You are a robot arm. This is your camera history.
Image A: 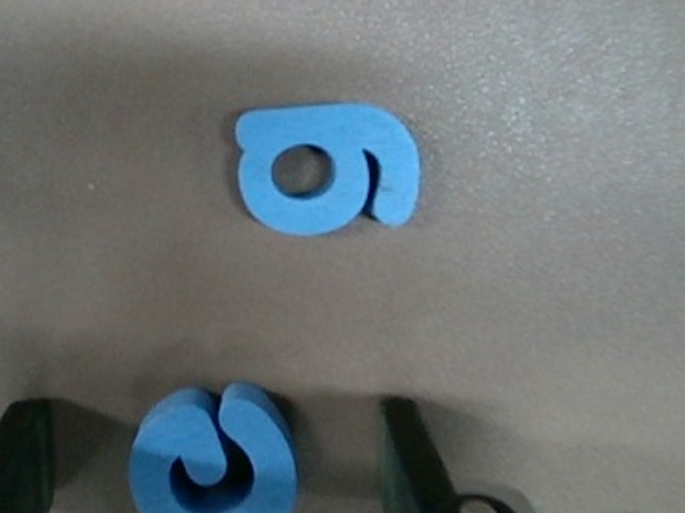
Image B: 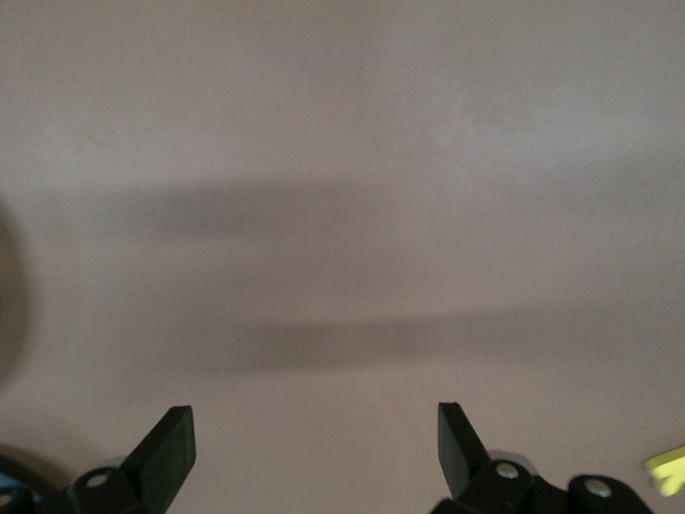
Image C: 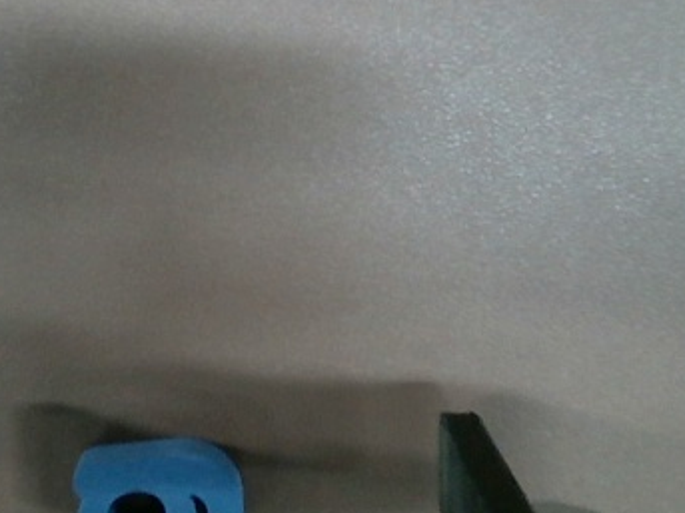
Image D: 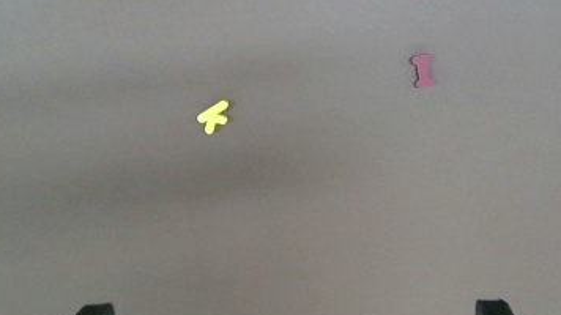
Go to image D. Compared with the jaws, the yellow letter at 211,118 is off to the left.
